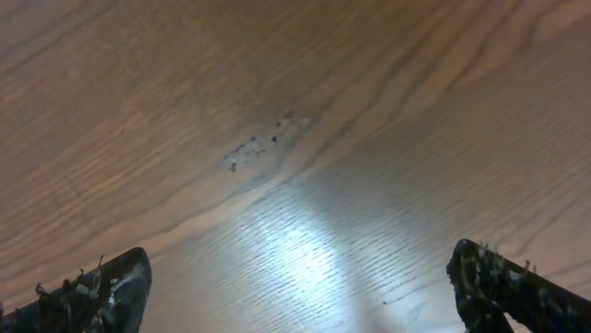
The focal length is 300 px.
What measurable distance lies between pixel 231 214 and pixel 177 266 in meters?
0.077

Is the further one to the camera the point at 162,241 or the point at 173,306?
the point at 173,306

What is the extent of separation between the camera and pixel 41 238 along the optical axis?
0.898ft

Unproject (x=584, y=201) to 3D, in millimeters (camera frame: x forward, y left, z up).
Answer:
(280, -275, -34)

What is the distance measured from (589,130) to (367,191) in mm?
201

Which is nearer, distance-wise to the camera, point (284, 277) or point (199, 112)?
point (199, 112)

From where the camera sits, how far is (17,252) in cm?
27.7

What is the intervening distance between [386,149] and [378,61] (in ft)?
0.241

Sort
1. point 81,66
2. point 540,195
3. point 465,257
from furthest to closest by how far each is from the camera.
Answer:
point 540,195, point 81,66, point 465,257

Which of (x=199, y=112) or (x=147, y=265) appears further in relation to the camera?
(x=199, y=112)

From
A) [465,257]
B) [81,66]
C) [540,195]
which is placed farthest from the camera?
[540,195]

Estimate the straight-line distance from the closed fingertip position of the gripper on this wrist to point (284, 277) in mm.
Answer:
212

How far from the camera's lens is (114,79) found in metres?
0.236

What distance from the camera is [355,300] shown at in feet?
0.997

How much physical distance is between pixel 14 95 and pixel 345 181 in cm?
28.0

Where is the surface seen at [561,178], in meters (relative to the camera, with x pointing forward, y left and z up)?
(0.273, -0.248, -0.012)

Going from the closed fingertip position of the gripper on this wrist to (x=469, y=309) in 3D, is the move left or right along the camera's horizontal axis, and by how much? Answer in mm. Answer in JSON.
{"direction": "right", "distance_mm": 52}

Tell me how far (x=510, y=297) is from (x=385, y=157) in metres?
0.197

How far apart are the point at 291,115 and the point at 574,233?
299 millimetres

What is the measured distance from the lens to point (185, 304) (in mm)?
299

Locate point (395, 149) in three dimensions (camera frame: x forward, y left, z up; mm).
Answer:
(260, -89, 14)

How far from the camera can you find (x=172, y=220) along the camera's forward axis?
0.272 meters

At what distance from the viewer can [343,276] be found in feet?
0.968

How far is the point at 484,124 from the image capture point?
10.11 inches

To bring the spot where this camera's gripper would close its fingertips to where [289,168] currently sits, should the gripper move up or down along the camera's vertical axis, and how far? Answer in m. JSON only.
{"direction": "up", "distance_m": 0.032}

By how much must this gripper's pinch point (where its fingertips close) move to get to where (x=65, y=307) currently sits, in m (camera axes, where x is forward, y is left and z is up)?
(-0.033, 0.047, 0.005)

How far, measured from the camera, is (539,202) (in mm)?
279
